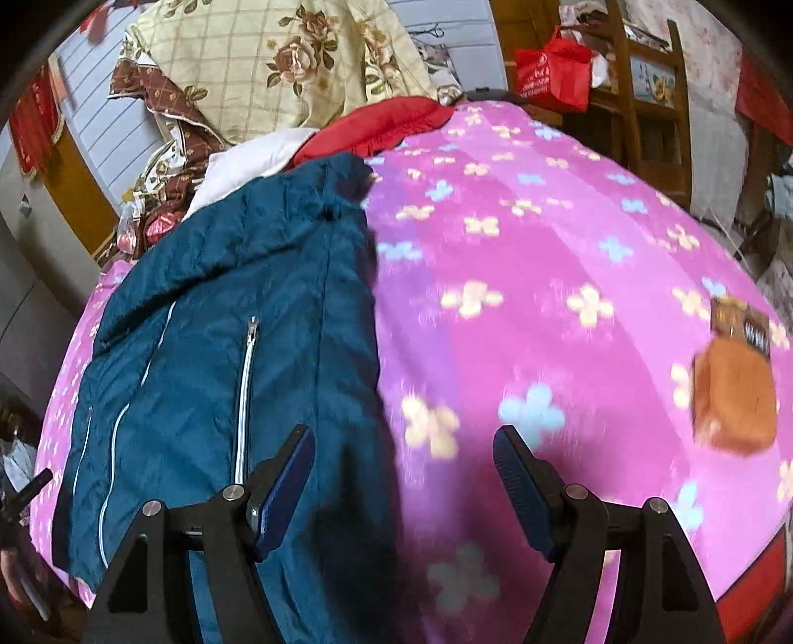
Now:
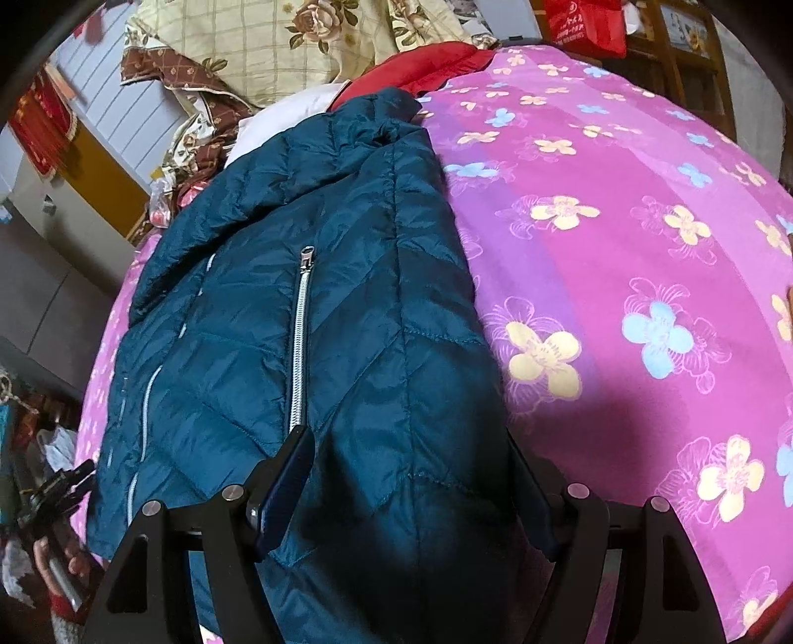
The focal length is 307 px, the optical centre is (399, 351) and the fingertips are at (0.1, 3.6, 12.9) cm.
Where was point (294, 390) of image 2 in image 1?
[239, 445]
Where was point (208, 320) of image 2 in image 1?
[169, 373]
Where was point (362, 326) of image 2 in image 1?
[289, 403]
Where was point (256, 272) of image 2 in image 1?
[211, 335]
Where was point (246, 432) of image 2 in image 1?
[203, 475]
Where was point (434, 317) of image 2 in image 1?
[339, 404]
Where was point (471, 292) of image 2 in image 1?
[376, 377]
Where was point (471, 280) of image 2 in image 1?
[377, 365]
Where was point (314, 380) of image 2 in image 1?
[253, 441]
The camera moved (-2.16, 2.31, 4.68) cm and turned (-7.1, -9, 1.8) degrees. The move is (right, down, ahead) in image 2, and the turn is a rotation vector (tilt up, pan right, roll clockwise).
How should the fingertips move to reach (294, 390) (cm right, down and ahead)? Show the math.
In image 1: (239, 445)
Lens distortion: too large to triangulate
Depth ≈ 16.0 cm
Right of the camera ≈ -5.7 cm
Down from the camera ≈ 2.1 cm
Offset = (right, down, depth) − fingertips = (-5.7, 2.1, 16.0) − (0.1, 3.6, 12.9) = (-5.8, -1.5, 3.1) cm
Between the fingers? no
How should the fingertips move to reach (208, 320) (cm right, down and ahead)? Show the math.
In image 1: (169, 373)
Lens distortion: too large to triangulate
Depth ≈ 22.3 cm
Right of the camera ≈ -16.2 cm
Down from the camera ≈ -2.6 cm
Offset = (right, down, depth) − fingertips = (-16.2, -2.6, 22.3) − (0.1, 3.6, 12.9) = (-16.3, -6.2, 9.4) cm
Between the fingers? no
